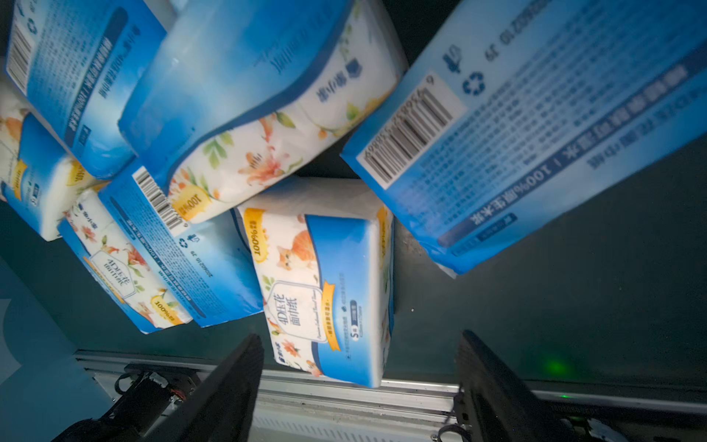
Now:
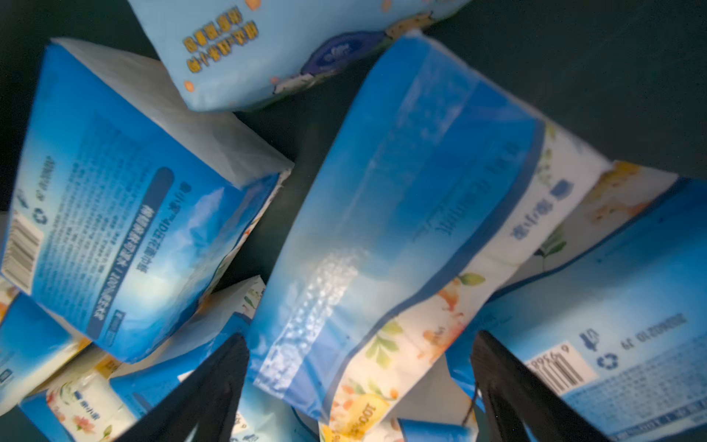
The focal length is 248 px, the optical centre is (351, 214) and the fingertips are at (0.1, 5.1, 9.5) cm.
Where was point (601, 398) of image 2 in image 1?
[475, 141]
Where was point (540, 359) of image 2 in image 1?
[404, 107]
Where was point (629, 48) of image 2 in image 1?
out of view
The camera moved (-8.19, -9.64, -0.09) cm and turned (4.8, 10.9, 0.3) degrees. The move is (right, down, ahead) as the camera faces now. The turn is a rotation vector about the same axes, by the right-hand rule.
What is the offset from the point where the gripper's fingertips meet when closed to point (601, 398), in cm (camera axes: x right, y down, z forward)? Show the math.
Same point in image 1: (475, 141)
Lens distortion: small
With the camera's turn undone = (475, 141) rotated by (-4.8, -10.9, -0.3) degrees = (418, 167)
Parallax in y = 167 − 398 = -231 px
Pixels from centre = 167 − 214 = -47 px
Depth = (focal length × move down − pixels from centre × move ahead) / parallax = (248 × (-9.64) − (-47) × (-0.09)) / (-231) = (-2390.72 − 4.23) / (-231) = -2394.95 / (-231) = 10.4 cm
Right of the camera ≈ 10.5 cm
Down from the camera ≈ 7.3 cm
From the fingertips = (right, down, depth) − fingertips = (10.5, 7.3, 10.4) − (0.1, 5.1, 9.5) = (10.4, 2.2, 0.9) cm
Is that point where the fingertips would close? no
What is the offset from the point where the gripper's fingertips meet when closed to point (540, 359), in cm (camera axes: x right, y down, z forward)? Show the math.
Same point in image 1: (404, 107)
Lens distortion: small
With the camera's turn undone = (404, 107) rotated by (-4.8, -10.9, -0.3) degrees = (355, 133)
Parallax in y = 133 − 359 = -226 px
Pixels from centre = 133 − 214 = -81 px
Depth = (focal length × move down − pixels from centre × move ahead) / parallax = (248 × (-9.64) − (-81) × (-0.09)) / (-226) = (-2390.72 − 7.29) / (-226) = -2398.01 / (-226) = 10.6 cm
Right of the camera ≈ 8.1 cm
Down from the camera ≈ 5.8 cm
From the fingertips = (right, down, depth) − fingertips = (8.1, 5.8, 10.6) − (0.1, 5.1, 9.5) = (8.0, 0.7, 1.1) cm
Is that point where the fingertips would close? no
